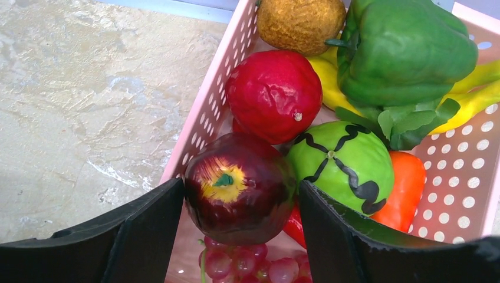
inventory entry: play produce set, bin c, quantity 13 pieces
Prompt: Is the thing near (236, 204) nearer to the camera than the grapes near (247, 265), or the other way round?
Response: The thing near (236, 204)

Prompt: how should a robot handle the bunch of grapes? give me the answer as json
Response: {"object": "grapes", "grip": "gentle", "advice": "close slowly around the bunch and lift without squeezing or tugging single grapes"}

Prompt: Give me the direct distance from the grapes near (247, 265) to the thing near (236, 204). Use inches.
Response: About 3.0 inches

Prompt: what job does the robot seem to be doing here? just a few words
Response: moving fake produce in or out of a basket

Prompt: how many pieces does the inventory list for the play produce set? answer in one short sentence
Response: the inventory lists 13 pieces.

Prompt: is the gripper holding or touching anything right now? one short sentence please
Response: it seems to have a shiny dark red round fruit between its fingers.

